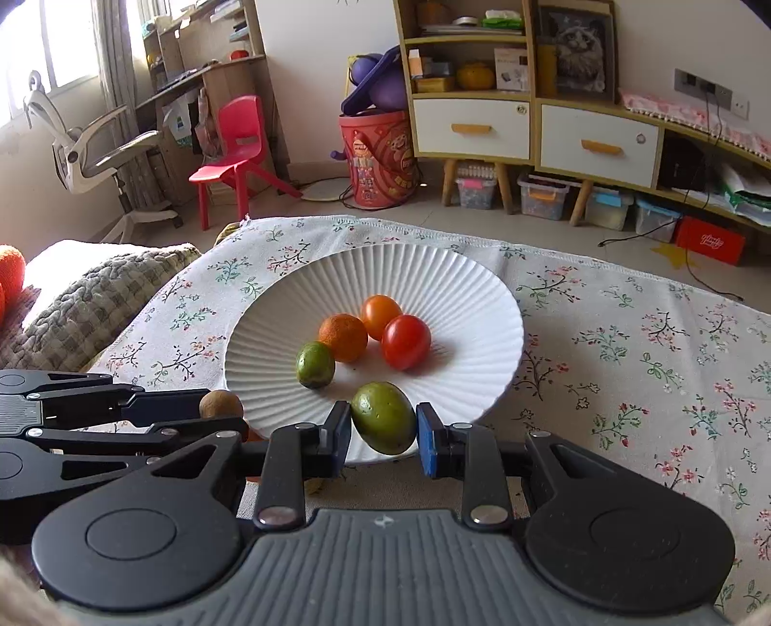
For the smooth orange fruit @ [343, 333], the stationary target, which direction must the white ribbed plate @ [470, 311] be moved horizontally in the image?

left

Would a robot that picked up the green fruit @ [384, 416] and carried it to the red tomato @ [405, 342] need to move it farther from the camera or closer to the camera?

farther

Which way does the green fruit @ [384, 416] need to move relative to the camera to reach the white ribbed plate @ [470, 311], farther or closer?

farther

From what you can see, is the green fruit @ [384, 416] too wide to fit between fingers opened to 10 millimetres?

yes

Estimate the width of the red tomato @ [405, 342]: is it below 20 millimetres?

no

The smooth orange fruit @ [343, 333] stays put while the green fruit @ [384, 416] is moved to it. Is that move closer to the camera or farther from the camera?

farther

